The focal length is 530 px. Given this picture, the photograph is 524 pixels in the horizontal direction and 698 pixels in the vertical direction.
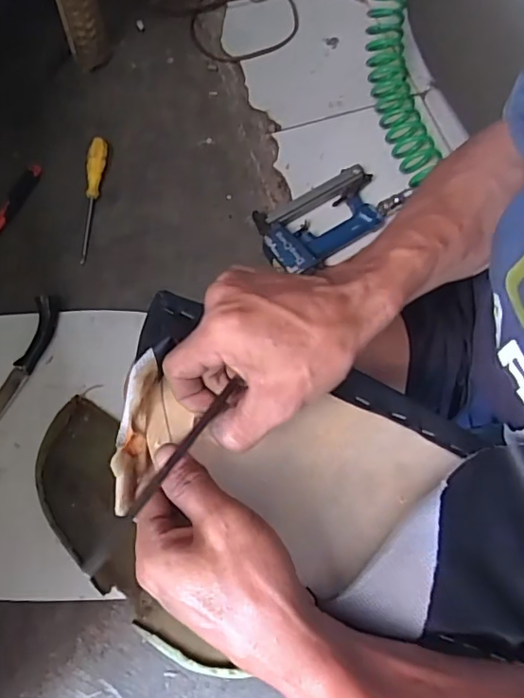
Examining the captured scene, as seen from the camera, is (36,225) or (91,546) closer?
(91,546)

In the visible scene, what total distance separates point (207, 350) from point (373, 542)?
167mm

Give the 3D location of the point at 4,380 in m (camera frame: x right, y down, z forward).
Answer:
(-0.368, 0.044, 0.704)

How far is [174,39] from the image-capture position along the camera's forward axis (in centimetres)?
96.1

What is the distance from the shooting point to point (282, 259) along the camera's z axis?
0.775 m

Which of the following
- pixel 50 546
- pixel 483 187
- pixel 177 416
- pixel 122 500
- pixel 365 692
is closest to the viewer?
pixel 365 692

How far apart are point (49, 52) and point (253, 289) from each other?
865 mm

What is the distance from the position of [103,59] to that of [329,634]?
3.194 feet

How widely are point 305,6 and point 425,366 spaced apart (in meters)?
0.849

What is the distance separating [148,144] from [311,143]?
10.77 inches

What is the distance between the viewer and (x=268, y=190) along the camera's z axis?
2.853 feet

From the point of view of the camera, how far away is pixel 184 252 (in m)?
0.809

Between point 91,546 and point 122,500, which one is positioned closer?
point 122,500

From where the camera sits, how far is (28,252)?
772mm

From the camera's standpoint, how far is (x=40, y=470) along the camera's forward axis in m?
0.667

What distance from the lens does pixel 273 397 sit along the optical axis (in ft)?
0.992

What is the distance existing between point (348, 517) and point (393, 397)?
95mm

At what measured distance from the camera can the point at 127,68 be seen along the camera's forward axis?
3.022 feet

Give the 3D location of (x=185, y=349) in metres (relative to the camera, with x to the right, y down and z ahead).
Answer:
(-0.047, 0.000, 0.306)

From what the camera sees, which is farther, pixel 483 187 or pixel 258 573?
pixel 483 187

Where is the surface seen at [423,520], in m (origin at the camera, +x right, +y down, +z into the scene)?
(0.089, 0.099, 0.331)

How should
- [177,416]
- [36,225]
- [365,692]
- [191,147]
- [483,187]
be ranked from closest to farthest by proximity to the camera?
[365,692], [177,416], [483,187], [36,225], [191,147]

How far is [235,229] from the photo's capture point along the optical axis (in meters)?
0.840
